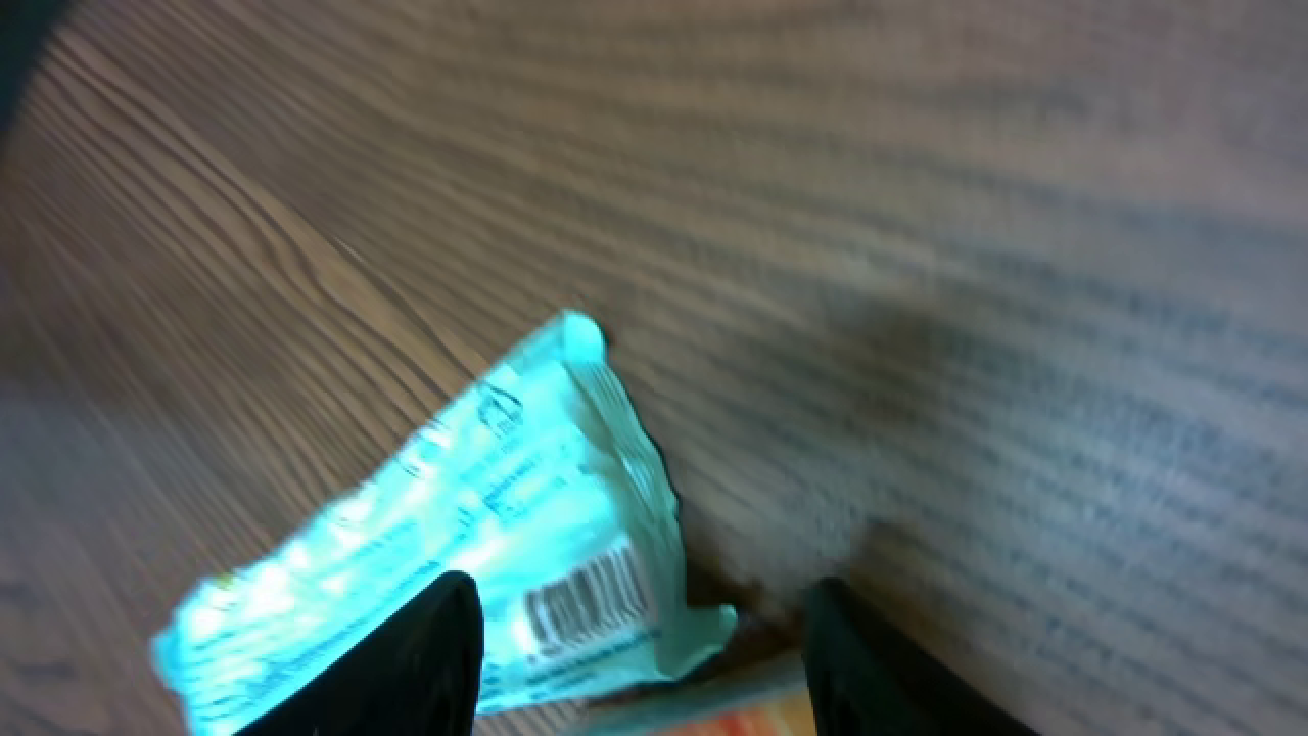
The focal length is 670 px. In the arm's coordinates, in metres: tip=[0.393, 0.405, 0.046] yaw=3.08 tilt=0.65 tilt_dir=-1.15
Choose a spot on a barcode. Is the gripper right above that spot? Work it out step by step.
Barcode: pixel (587, 604)
Where the gripper would land: (728, 557)
Offset right in the image ≈ -0.024 m
Offset up in the image ≈ -0.007 m
Image right, in the arm's axes = (cos(yaw), sin(yaw)) = (cos(3.08), sin(3.08)) = (-0.998, 0.062)
Image up, in the arm's axes = (-sin(yaw), cos(yaw)) = (-0.062, -0.998)
Move = offset right × image right + offset up × image up = -0.024 × (-0.998, 0.062) + (-0.007) × (-0.062, -0.998) = (0.024, 0.005) m
Goal = tip + move = (0.393, 0.405) + (0.024, 0.005) = (0.417, 0.410) m
Distance to move = √(0.024² + 0.005²) = 0.025 m
Lined up (within 0.02 m)? 0.025 ≥ 0.02, so no
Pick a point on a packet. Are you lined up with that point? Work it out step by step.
Packet: pixel (520, 497)
Where the gripper would land: (728, 557)
Offset right in the image ≈ -0.038 m
Offset up in the image ≈ 0.013 m
Image right, in the arm's axes = (cos(yaw), sin(yaw)) = (cos(3.08), sin(3.08)) = (-0.998, 0.062)
Image up, in the arm's axes = (-sin(yaw), cos(yaw)) = (-0.062, -0.998)
Move = offset right × image right + offset up × image up = -0.038 × (-0.998, 0.062) + 0.013 × (-0.062, -0.998) = (0.037, -0.015) m
Goal = tip + move = (0.393, 0.405) + (0.037, -0.015) = (0.430, 0.390) m
Distance to move = √(0.037² + (-0.015)²) = 0.040 m
Lined up (within 0.02 m)? 0.040 ≥ 0.02, so no
